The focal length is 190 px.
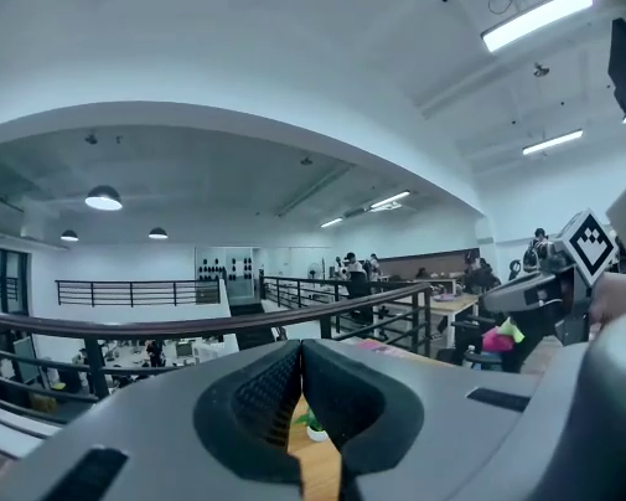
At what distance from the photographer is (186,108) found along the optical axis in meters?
0.72

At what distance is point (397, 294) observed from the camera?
4.770 feet

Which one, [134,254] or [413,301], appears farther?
[134,254]

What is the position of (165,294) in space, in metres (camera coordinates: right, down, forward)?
(-4.373, 1.340, 4.534)

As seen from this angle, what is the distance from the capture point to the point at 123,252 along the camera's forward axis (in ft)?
12.81

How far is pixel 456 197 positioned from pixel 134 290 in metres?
7.81

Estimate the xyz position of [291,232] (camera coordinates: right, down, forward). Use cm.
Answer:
(-71.3, -61.6, 628.9)

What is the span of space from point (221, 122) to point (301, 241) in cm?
552.4

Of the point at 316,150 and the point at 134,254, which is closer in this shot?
the point at 316,150

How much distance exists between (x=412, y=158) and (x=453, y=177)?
1.33m

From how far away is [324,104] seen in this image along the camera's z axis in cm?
121.5

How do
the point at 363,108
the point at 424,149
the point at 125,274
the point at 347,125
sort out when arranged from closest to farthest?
the point at 347,125 → the point at 363,108 → the point at 424,149 → the point at 125,274

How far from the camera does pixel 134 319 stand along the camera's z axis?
381.1 centimetres

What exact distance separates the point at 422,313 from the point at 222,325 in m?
1.86

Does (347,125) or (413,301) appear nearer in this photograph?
(347,125)

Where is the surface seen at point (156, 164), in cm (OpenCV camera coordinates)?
(-292.9, -165.3, 265.5)

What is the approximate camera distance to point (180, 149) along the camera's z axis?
8.146 feet

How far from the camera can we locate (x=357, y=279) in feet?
9.09

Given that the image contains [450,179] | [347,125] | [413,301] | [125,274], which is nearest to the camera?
[347,125]

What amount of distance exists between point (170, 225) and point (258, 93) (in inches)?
209.36

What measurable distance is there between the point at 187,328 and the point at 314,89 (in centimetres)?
178.2

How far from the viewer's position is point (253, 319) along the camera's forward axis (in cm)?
87.4

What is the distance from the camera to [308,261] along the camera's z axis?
618.1cm
